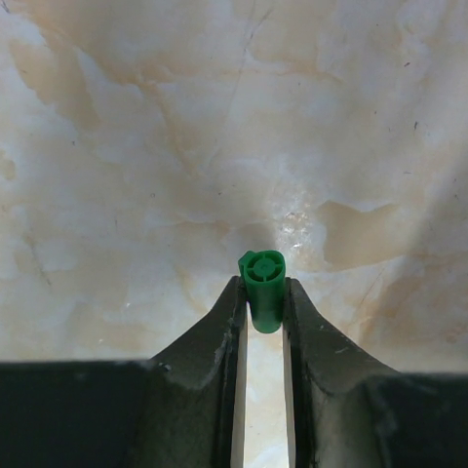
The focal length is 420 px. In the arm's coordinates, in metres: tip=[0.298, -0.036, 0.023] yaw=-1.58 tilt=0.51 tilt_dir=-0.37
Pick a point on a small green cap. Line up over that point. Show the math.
Small green cap: at (260, 263)
Going straight down, the gripper lands at: (266, 288)
Offset right in the picture ≈ -0.005 m
Offset up in the picture ≈ 0.018 m
Picture right, in the arm's axes = (cos(yaw), sin(yaw)) = (cos(-1.58), sin(-1.58)) = (-0.009, -1.000)
Picture up, in the arm's axes = (-sin(yaw), cos(yaw)) = (1.000, -0.009)
Move = offset right × picture right + offset up × picture up = -0.005 × (-0.009, -1.000) + 0.018 × (1.000, -0.009) = (0.018, 0.005) m
Target = tip + move = (0.298, -0.036) + (0.018, 0.005) = (0.316, -0.031) m
Length of the move = √(0.018² + 0.005²) = 0.019 m
Lined up already (within 0.02 m)? 0.019 < 0.02, so yes
